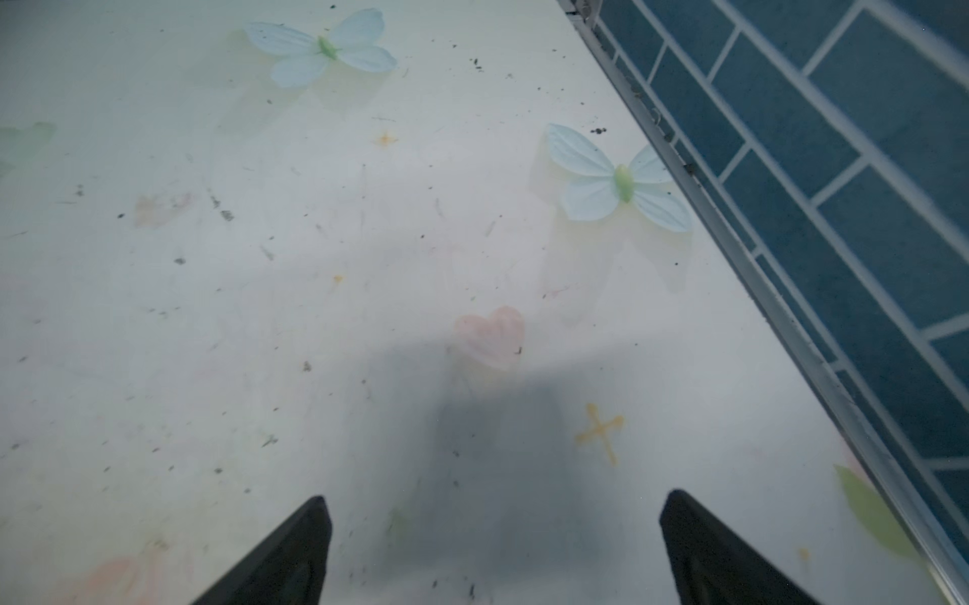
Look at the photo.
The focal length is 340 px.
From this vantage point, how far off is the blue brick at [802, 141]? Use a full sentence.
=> From the viewpoint of this photo, the blue brick at [802, 141] is 23.9 cm away.
